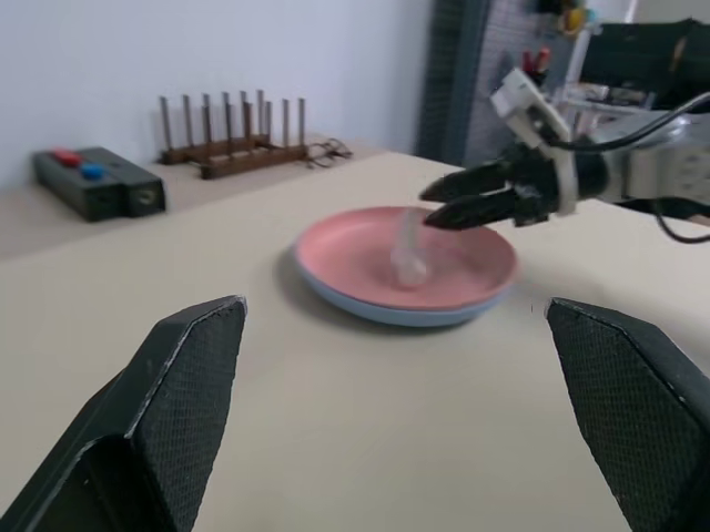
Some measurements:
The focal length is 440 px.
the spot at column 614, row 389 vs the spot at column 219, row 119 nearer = spot at column 614, row 389
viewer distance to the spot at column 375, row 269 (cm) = 41
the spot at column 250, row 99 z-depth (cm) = 78
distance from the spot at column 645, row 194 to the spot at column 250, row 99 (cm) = 66
